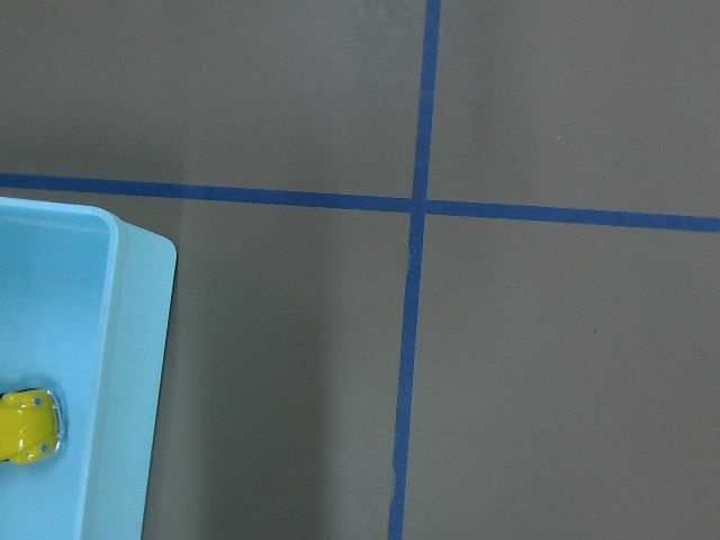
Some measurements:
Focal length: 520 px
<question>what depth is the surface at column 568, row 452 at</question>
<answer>35.4 centimetres.</answer>
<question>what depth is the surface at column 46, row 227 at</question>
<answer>36.6 centimetres.</answer>
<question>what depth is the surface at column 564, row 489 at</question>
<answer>35.4 centimetres.</answer>
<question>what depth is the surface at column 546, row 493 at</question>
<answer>35.4 centimetres.</answer>
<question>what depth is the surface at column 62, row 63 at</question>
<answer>37.4 centimetres.</answer>
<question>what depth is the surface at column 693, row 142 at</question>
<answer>35.4 centimetres.</answer>
